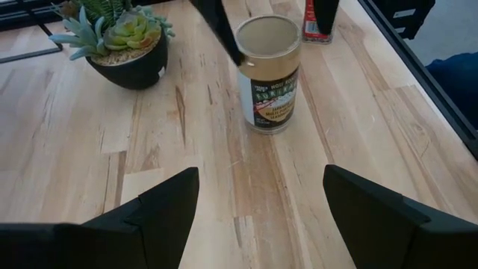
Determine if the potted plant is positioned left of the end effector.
Yes
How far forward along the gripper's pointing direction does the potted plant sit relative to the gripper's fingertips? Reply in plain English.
Along where the gripper points, the separation between its tips and the potted plant is 206 mm.
